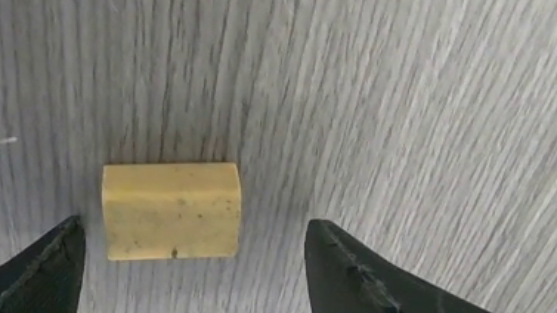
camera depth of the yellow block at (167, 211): 134 millimetres
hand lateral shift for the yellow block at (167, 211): 7 millimetres to the left
